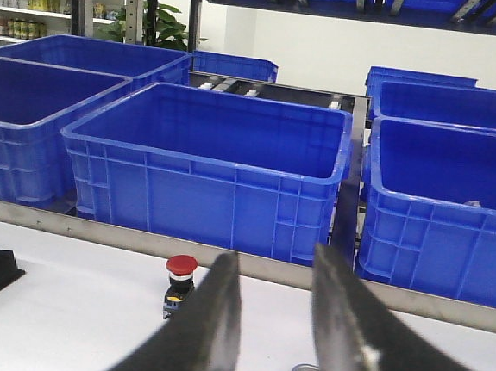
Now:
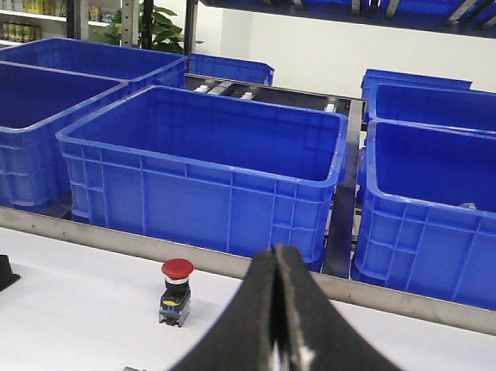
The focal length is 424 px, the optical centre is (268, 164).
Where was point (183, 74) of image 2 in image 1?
[187, 71]
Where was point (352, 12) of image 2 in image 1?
[356, 9]
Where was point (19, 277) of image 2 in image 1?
[24, 272]
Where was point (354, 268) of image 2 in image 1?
[358, 265]
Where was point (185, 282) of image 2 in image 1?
[190, 279]
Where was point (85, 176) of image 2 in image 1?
[90, 172]
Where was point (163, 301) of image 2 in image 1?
[167, 297]
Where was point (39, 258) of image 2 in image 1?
[44, 254]
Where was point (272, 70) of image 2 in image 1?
[276, 67]
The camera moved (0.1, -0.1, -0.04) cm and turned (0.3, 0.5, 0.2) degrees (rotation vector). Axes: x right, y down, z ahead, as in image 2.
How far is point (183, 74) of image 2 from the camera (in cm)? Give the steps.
In image 1: (187, 71)
Lens distortion: small
Without the rotation = (187, 71) rotated by (-0.3, -0.5, -0.2) degrees = (183, 73)
Parallax in y = 73 - 74 = -1 px, too small to triangulate
Depth by eye ≈ 115.1 cm
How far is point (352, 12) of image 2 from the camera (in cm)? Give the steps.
In image 1: (356, 9)
Lens distortion: small
Without the rotation = (356, 9) rotated by (-0.3, -0.5, -0.2) degrees = (351, 11)
Parallax in x = 351 - 352 = -1 px, too small to triangulate
Depth by eye ≈ 230.6 cm
